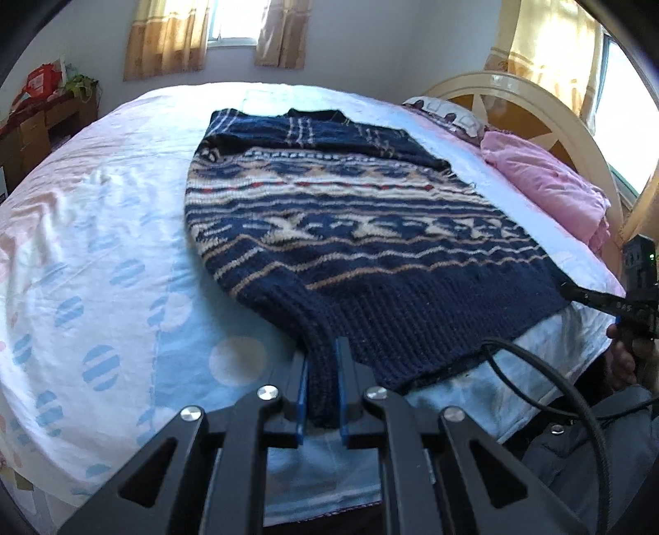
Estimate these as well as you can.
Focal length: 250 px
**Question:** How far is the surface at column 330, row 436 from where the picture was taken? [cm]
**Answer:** Estimated at 10.0 cm.

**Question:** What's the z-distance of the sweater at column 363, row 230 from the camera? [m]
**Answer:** I'd estimate 0.204 m.

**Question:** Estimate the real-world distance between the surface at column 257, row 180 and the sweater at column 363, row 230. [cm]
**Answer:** The distance is about 12.4 cm.

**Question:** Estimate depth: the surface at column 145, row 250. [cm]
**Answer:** About 15.9 cm from the camera.

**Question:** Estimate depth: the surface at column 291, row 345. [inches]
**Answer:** Maybe 5.2 in.

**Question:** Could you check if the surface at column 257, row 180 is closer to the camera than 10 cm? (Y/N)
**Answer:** N

